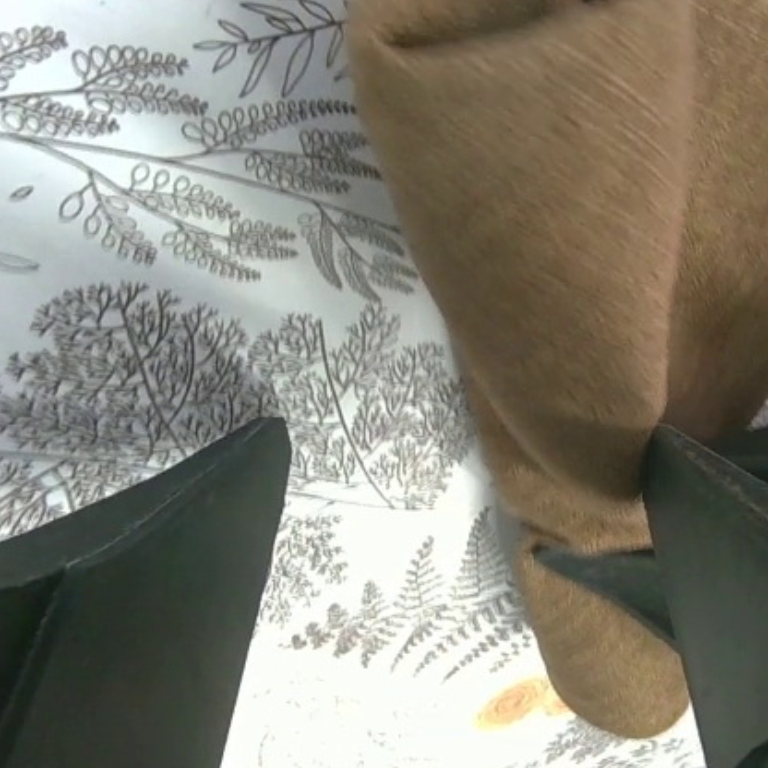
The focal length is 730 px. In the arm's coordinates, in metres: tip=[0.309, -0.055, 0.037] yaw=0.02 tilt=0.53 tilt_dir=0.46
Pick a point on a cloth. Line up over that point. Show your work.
Cloth: pixel (52, 351)
Where the gripper would land: (417, 377)
Gap right in the picture ~ -0.066 m
Gap up in the picture ~ 0.030 m
Picture right, in the arm's axes = (cos(yaw), sin(yaw)) = (cos(0.02), sin(0.02)) = (1.000, 0.020)
Picture up, in the arm's axes = (-sin(yaw), cos(yaw)) = (-0.020, 1.000)
Move = gap right * picture right + gap up * picture up = -0.066 * (1.000, 0.020) + 0.030 * (-0.020, 1.000) = (-0.067, 0.029) m
Goal = tip + move = (0.309, -0.055) + (-0.067, 0.029) = (0.242, -0.026) m
Distance to move = sqrt((-0.067)**2 + 0.029**2) = 0.073 m
Lined up before the move (within 0.02 m)? 0.073 >= 0.02, so no
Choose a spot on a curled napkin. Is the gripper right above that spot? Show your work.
Curled napkin: pixel (643, 135)
Where the gripper would land: (417, 377)
Gap right in the picture ~ 0.025 m
Gap up in the picture ~ 0.065 m
Picture right, in the arm's axes = (cos(yaw), sin(yaw)) = (cos(0.02), sin(0.02)) = (1.000, 0.020)
Picture up, in the arm's axes = (-sin(yaw), cos(yaw)) = (-0.020, 1.000)
Move = gap right * picture right + gap up * picture up = 0.025 * (1.000, 0.020) + 0.065 * (-0.020, 1.000) = (0.024, 0.066) m
Goal = tip + move = (0.309, -0.055) + (0.024, 0.066) = (0.333, 0.011) m
Distance to move = sqrt(0.024**2 + 0.066**2) = 0.070 m
Lined up (within 0.02 m)? 0.070 >= 0.02, so no
